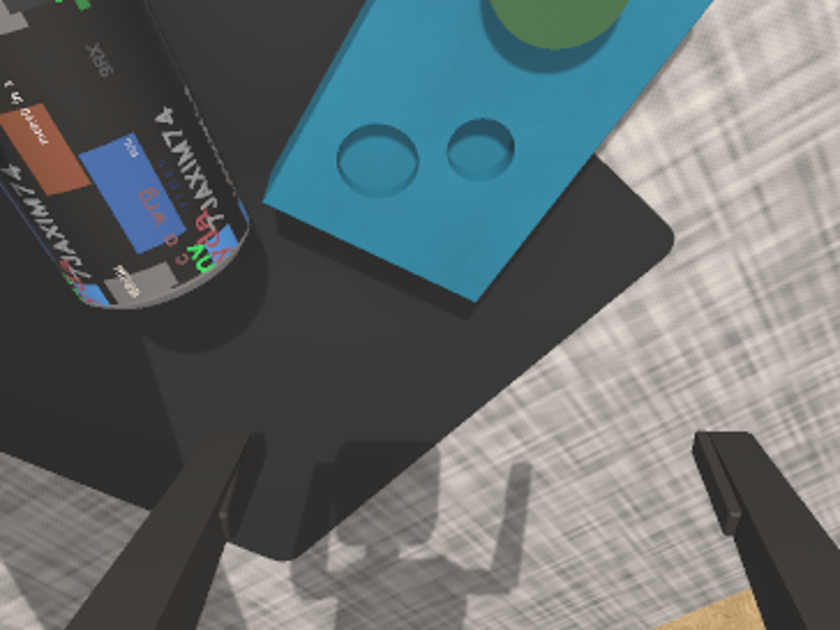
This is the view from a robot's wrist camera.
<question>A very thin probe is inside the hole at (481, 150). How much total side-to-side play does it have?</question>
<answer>21 millimetres</answer>
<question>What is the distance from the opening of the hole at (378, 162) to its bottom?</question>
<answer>6 millimetres</answer>
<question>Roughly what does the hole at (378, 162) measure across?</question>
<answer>25 millimetres</answer>
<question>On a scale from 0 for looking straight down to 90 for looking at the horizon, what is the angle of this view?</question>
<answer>38 deg</answer>
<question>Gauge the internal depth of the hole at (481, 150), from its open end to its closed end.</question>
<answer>8 millimetres</answer>
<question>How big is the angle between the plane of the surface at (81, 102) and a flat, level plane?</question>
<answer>28 deg</answer>
